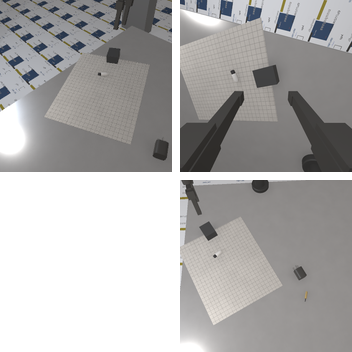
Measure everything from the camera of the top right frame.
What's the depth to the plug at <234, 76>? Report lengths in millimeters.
around 329 millimeters
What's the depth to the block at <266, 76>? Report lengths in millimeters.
around 267 millimeters
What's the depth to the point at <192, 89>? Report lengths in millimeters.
around 433 millimeters
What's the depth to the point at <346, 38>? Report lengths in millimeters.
around 834 millimeters
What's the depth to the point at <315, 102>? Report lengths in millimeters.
around 291 millimeters
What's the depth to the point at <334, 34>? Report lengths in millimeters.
around 852 millimeters
